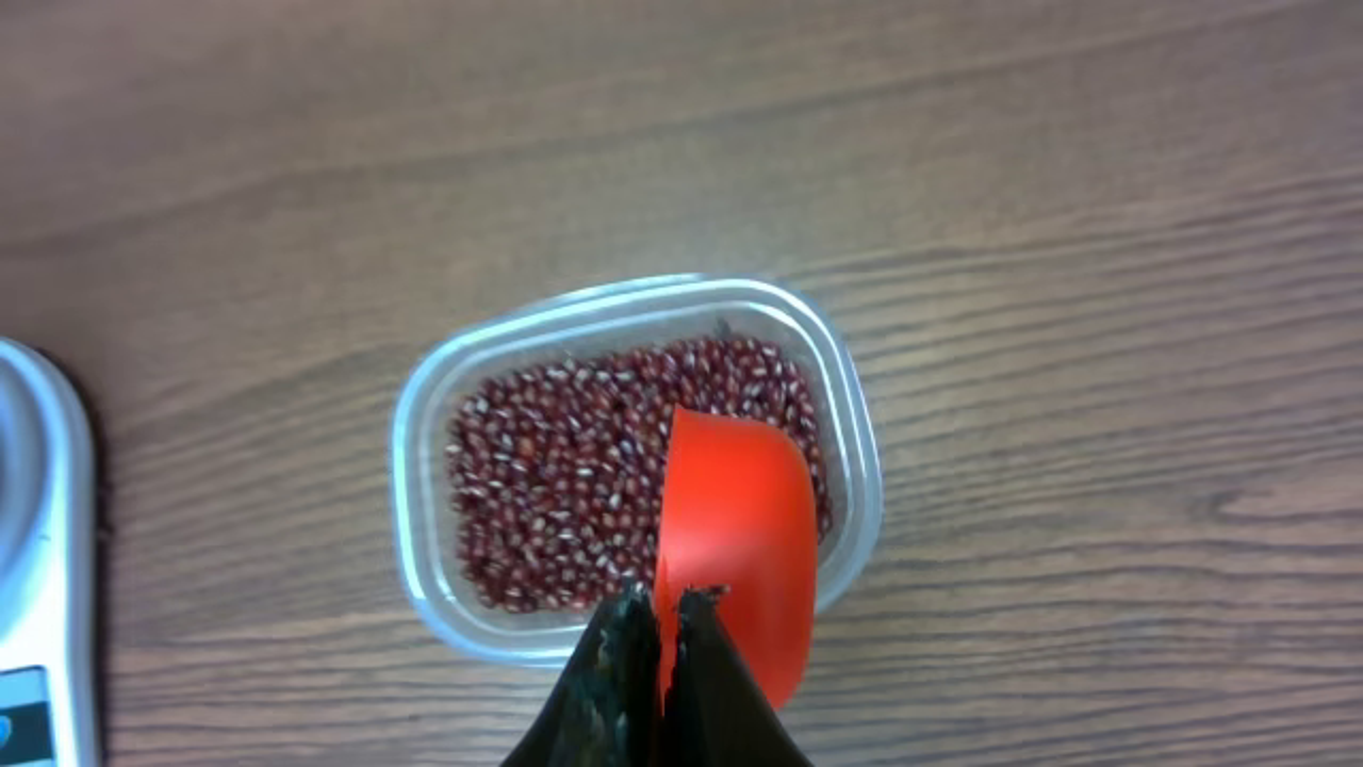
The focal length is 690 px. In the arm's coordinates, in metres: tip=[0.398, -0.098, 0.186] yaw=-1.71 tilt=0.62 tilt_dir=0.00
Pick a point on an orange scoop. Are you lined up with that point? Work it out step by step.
Orange scoop: at (735, 540)
Where the gripper would land if it went straight down: (724, 553)
Error right in the image ≈ 0.008 m
Error up in the image ≈ 0.012 m
Image right, in the arm's axes = (cos(yaw), sin(yaw)) = (cos(-1.71), sin(-1.71)) = (-0.139, -0.990)
Image up, in the arm's axes = (-sin(yaw), cos(yaw)) = (0.990, -0.139)
Move = error right · image right + error up · image up = 0.008 · (-0.139, -0.990) + 0.012 · (0.990, -0.139) = (0.011, -0.010) m
Goal = tip + move = (0.398, -0.098) + (0.011, -0.010) = (0.409, -0.108) m
Distance to move = √(0.011² + (-0.010)²) = 0.015 m
Lined up (within 0.02 m)? 0.015 < 0.02, so yes
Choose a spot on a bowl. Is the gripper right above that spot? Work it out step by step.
Bowl: at (654, 309)
Where the gripper would land if it went straight down: (724, 553)
Error right in the image ≈ -0.021 m
Error up in the image ≈ 0.085 m
Image right, in the arm's axes = (cos(yaw), sin(yaw)) = (cos(-1.71), sin(-1.71)) = (-0.139, -0.990)
Image up, in the arm's axes = (-sin(yaw), cos(yaw)) = (0.990, -0.139)
Move = error right · image right + error up · image up = -0.021 · (-0.139, -0.990) + 0.085 · (0.990, -0.139) = (0.087, 0.009) m
Goal = tip + move = (0.398, -0.098) + (0.087, 0.009) = (0.485, -0.089) m
Distance to move = √(0.087² + 0.009²) = 0.087 m
Lined up (within 0.02 m)? 0.087 ≥ 0.02, so no
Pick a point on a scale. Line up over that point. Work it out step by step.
Scale: at (50, 731)
Where the gripper would land if it went straight down: (724, 553)
Error right in the image ≈ -0.280 m
Error up in the image ≈ -0.077 m
Image right, in the arm's axes = (cos(yaw), sin(yaw)) = (cos(-1.71), sin(-1.71)) = (-0.139, -0.990)
Image up, in the arm's axes = (-sin(yaw), cos(yaw)) = (0.990, -0.139)
Move = error right · image right + error up · image up = -0.280 · (-0.139, -0.990) + (-0.077) · (0.990, -0.139) = (-0.037, 0.288) m
Goal = tip + move = (0.398, -0.098) + (-0.037, 0.288) = (0.361, 0.190) m
Distance to move = √((-0.037)² + 0.288²) = 0.290 m
Lined up before the move (within 0.02 m)? 0.290 ≥ 0.02, so no
